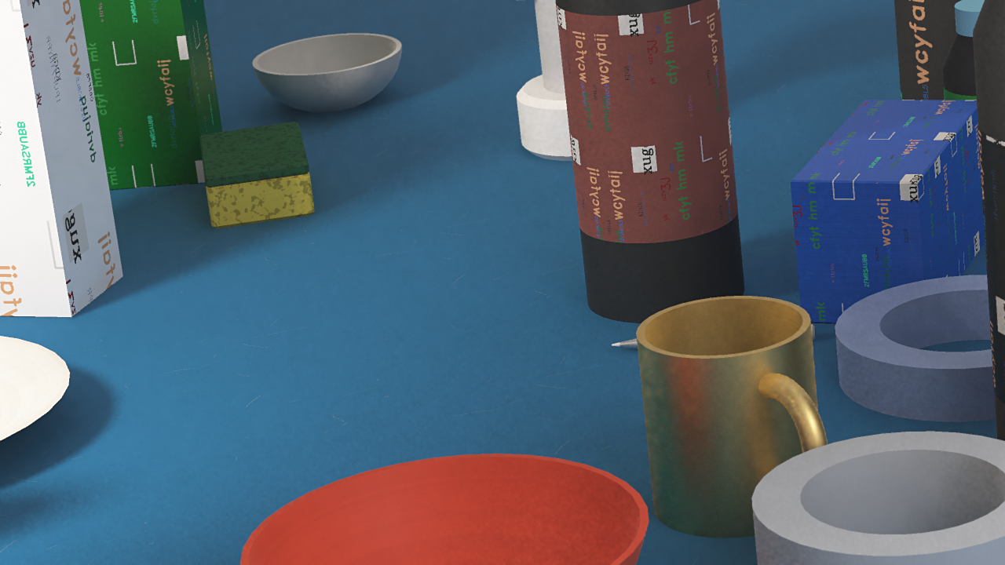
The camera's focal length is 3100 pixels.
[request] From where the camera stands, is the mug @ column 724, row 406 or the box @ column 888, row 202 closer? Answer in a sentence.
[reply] Comparing the mug @ column 724, row 406 with the box @ column 888, row 202, the nearer to the camera is the mug.
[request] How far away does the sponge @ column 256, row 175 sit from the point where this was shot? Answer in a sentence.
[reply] The sponge @ column 256, row 175 is at a depth of 1.66 m.
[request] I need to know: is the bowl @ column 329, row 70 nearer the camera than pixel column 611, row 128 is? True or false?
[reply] False
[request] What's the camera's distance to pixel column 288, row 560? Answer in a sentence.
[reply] The camera sees pixel column 288, row 560 at a depth of 1.17 m.
